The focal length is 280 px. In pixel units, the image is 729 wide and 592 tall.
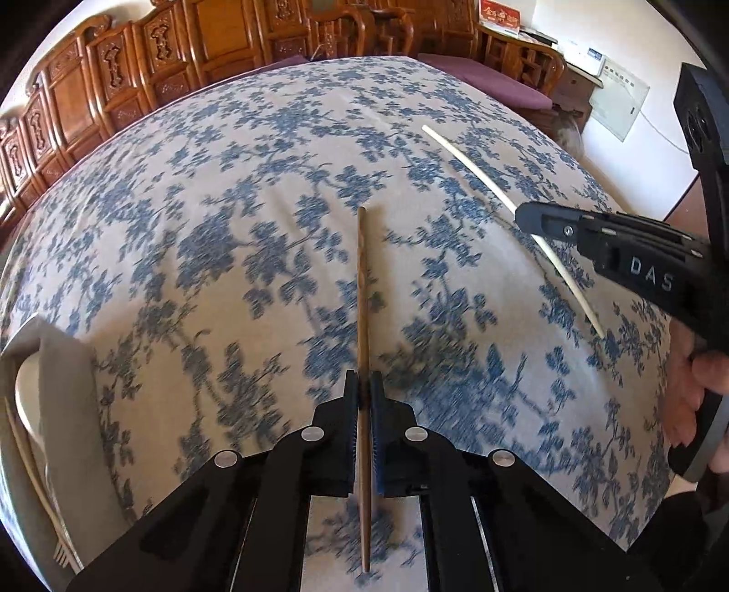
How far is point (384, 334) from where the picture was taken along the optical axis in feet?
0.472

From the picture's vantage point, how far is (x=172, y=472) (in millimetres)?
105

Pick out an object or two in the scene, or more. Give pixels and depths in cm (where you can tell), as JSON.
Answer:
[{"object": "brown chopstick", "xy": [362, 292], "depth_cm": 15.2}, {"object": "fork", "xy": [41, 492]}, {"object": "grey holder", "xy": [59, 387]}, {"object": "blue-flowered tablecloth", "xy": [228, 205], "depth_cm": 18.7}, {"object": "white spoon", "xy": [28, 401]}]

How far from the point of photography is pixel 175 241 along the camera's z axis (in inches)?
6.80

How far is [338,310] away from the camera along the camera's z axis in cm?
15.0

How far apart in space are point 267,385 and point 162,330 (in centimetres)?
8.1

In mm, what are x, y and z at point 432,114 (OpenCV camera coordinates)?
(81, -230, 265)

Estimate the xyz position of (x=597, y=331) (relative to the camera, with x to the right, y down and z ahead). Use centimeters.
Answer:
(16.3, 1.5, 14.5)

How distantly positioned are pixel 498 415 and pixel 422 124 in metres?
0.283

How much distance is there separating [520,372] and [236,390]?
152 millimetres

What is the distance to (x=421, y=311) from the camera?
150 millimetres

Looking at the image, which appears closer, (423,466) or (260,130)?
(423,466)

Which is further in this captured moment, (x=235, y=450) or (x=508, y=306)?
(x=508, y=306)

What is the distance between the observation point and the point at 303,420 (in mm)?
124

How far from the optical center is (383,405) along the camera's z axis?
8.4cm

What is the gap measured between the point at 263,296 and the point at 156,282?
0.088 metres

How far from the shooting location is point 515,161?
0.228 m

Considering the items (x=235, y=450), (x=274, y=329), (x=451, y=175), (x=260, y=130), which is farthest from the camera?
(x=260, y=130)
